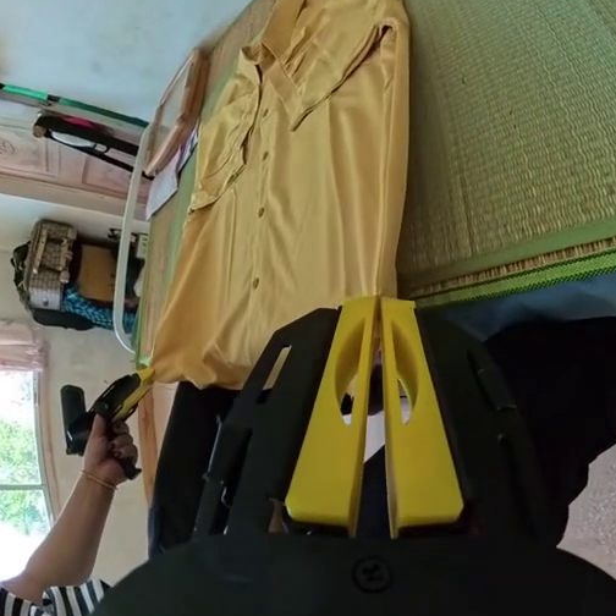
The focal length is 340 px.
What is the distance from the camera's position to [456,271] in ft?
0.789

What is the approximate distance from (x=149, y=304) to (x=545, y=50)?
3.432 feet

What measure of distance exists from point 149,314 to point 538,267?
991 mm

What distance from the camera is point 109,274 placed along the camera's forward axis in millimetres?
2273

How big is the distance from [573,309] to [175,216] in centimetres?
90.7

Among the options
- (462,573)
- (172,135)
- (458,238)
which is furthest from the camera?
(172,135)

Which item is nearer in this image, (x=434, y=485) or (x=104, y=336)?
(x=434, y=485)

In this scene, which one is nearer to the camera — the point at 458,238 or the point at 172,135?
the point at 458,238

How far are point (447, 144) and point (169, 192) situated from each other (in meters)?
0.879

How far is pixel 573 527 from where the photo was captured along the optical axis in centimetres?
49.1

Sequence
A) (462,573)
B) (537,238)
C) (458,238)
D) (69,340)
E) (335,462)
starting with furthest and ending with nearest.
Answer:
1. (69,340)
2. (458,238)
3. (537,238)
4. (335,462)
5. (462,573)

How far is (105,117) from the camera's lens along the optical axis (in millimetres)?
1161

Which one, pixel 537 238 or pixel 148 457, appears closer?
pixel 537 238

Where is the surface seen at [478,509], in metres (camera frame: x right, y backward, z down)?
(0.031, -0.053, 0.039)

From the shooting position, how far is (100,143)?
1186 mm

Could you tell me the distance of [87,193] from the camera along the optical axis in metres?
1.871

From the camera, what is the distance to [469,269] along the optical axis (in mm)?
231

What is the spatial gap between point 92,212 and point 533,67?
2.346 m

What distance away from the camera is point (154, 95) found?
1.109 metres

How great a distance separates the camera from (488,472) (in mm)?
59

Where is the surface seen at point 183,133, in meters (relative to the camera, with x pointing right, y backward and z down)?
(-0.367, -0.885, -0.484)

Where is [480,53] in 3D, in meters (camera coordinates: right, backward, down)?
(0.147, -0.235, -0.237)
